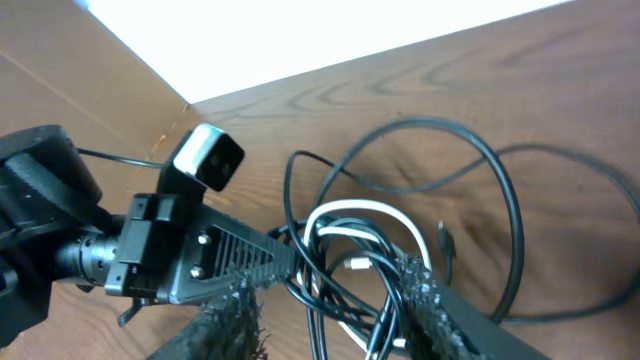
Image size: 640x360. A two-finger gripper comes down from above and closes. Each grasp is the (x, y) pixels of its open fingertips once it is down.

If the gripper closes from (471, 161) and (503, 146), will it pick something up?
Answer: Yes

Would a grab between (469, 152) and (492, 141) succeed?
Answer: Yes

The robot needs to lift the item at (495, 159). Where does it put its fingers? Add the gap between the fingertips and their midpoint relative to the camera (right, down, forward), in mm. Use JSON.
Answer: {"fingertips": [[470, 158], [500, 143]], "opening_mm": 34, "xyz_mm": [187, -31, 359]}

